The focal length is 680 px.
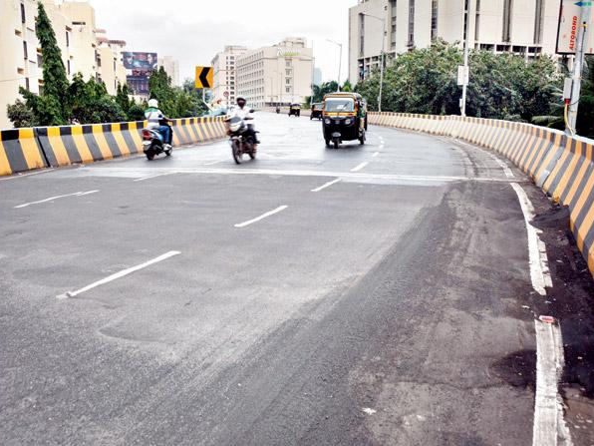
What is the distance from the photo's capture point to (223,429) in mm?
3713

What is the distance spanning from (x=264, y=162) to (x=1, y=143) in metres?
7.00

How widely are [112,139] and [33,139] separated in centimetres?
409

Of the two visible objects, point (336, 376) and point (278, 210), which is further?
point (278, 210)

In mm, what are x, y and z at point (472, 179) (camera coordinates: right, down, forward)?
(4079, -1017, 15654)

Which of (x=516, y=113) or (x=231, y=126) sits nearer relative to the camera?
(x=231, y=126)

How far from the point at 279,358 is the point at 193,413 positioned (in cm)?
94

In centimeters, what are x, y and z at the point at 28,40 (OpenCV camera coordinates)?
(-2152, -1462, 5425)

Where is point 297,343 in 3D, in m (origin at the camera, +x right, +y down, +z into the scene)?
(0.00, 0.89, 4.98)

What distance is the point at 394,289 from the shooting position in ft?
21.0

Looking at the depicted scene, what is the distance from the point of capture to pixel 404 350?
4.89 m

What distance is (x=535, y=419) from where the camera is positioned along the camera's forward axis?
3.85 metres

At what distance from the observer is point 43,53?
4758 cm

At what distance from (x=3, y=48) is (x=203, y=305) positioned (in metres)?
48.2

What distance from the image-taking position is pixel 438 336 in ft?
17.0

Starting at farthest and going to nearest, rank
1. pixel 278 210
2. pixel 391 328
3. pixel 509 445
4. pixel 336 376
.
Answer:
1. pixel 278 210
2. pixel 391 328
3. pixel 336 376
4. pixel 509 445

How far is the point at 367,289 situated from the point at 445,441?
2.82 meters

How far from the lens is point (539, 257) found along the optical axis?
7820 millimetres

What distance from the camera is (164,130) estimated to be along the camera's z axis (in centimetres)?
2149

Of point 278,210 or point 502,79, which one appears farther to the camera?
point 502,79

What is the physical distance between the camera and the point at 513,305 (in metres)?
5.97

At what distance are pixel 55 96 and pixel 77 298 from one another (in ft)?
142

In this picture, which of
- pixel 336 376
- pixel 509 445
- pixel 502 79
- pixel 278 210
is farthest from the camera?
pixel 502 79
